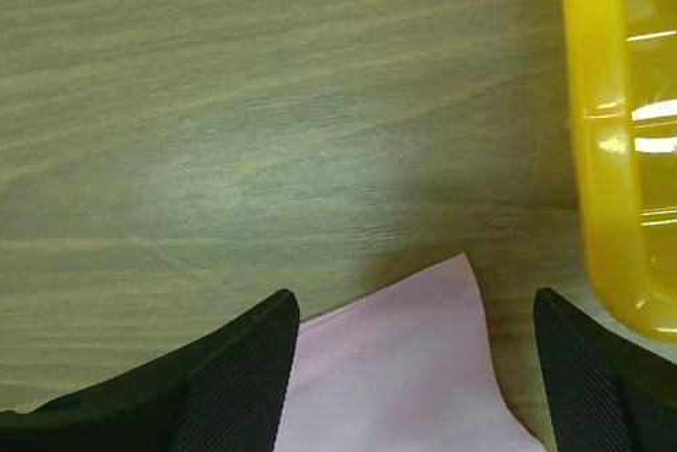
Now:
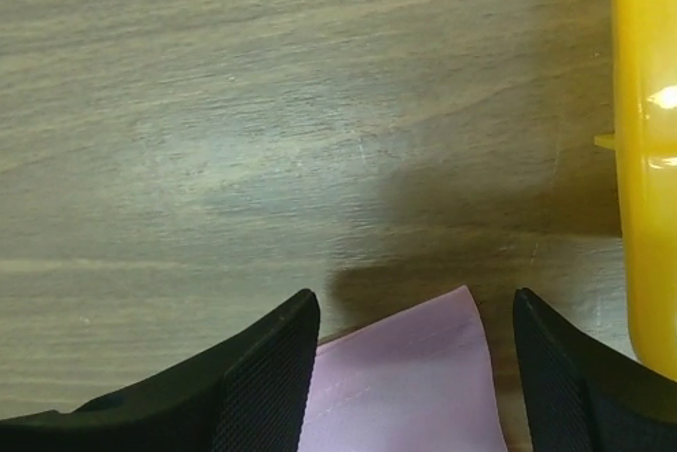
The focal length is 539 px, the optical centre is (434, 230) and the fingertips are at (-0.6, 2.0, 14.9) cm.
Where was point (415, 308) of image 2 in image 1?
[417, 275]
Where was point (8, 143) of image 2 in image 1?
[76, 137]
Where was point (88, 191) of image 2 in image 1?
[142, 177]
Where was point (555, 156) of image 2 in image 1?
[538, 142]
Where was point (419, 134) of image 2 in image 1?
[422, 125]
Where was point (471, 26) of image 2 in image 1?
[465, 34]
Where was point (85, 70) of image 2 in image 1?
[143, 75]
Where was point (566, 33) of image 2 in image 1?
[544, 38]
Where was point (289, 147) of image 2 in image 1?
[313, 137]
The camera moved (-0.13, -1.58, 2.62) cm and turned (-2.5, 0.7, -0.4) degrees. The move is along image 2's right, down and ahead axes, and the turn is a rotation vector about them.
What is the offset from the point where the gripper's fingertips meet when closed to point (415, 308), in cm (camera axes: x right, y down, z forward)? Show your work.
Same point in image 1: (417, 275)
Lens distortion: small
Corrected for the turn = (417, 275) rotated by (2.5, -0.7, 0.4) degrees = (410, 251)
Parallax in y = 251 - 308 = -57 px
Pixels from centre = 251 - 230 = 21 px
Depth = (focal length * move down - pixels from centre * move ahead) / parallax = (539 * (-1.58) - 21 * 2.62) / (-57) = (-851.62 - 55.02) / (-57) = -906.64 / (-57) = 15.9 cm
Right of the camera = (x - centre x) * depth / focal length = (415 - 434) * 15.9 / 539 = -0.6 cm
Down from the camera = (y - centre y) * depth / focal length = (308 - 230) * 15.9 / 539 = 2.3 cm
Offset = (right, down, depth) - fingertips = (-0.6, 2.3, 15.9) - (-0.6, 2.0, 14.9) = (0.0, 0.3, 1.0) cm
Would closing now pinch that exact spot? yes
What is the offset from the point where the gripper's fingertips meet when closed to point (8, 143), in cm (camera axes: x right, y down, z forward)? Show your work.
Same point in image 1: (76, 137)
Lens distortion: small
Corrected for the turn = (76, 137) rotated by (2.5, -0.7, 0.4) degrees = (64, 109)
Parallax in x = 64 - 8 = 56 px
Pixels from centre = 64 - 434 = -370 px
Depth = (focal length * move right - pixels from centre * move ahead) / parallax = (539 * (-0.13) - (-370) * 2.62) / 56 = (-70.07 - (-969.4)) / 56 = 899.33 / 56 = 16.1 cm
Right of the camera: about -12.9 cm
Down from the camera: about -2.6 cm
Offset = (right, down, depth) - fingertips = (-12.9, -2.6, 16.1) - (-0.6, 2.0, 14.9) = (-12.3, -4.6, 1.2) cm
Would closing now pinch that exact spot? no
